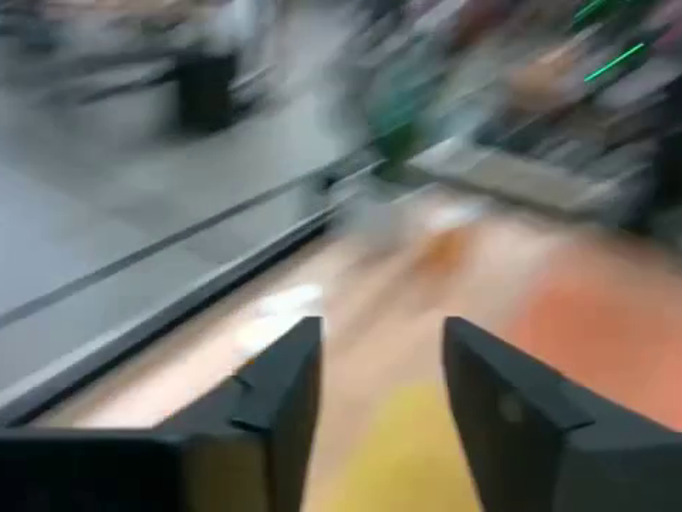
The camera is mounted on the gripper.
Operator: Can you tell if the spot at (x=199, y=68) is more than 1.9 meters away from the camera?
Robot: yes
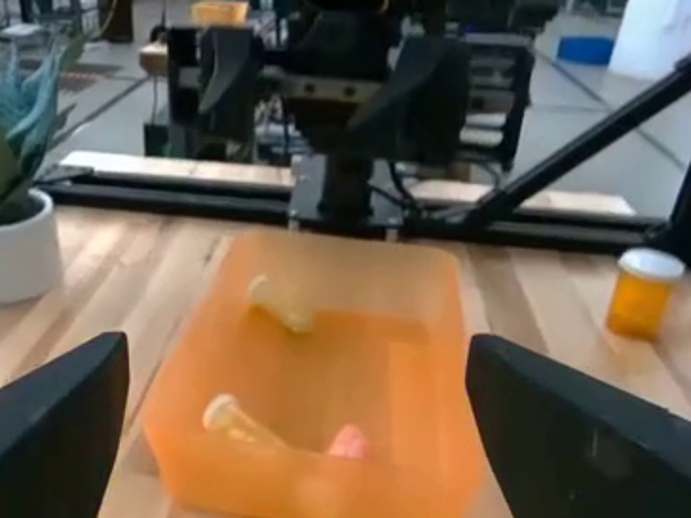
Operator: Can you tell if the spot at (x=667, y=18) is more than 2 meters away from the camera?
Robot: yes
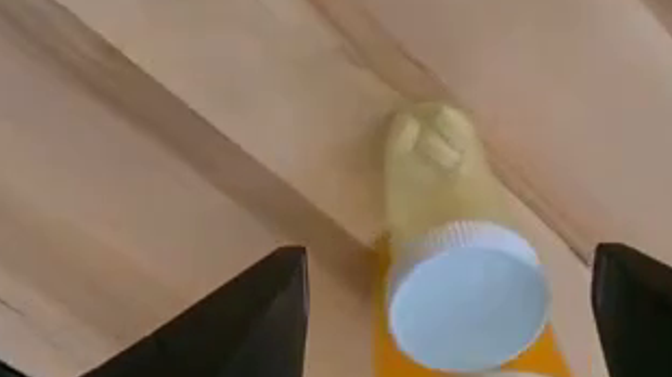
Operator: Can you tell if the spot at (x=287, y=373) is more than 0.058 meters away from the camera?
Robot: yes
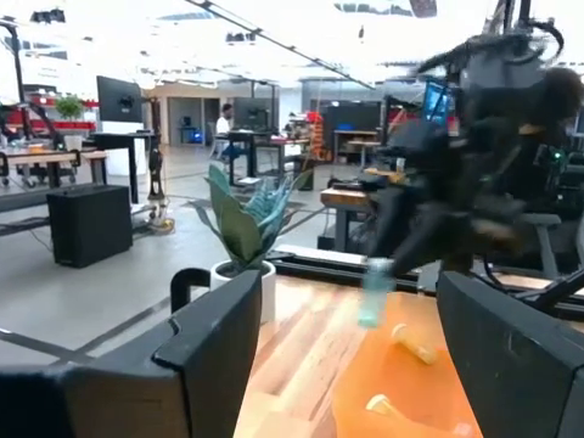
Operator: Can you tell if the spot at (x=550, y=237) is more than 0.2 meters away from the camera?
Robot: yes
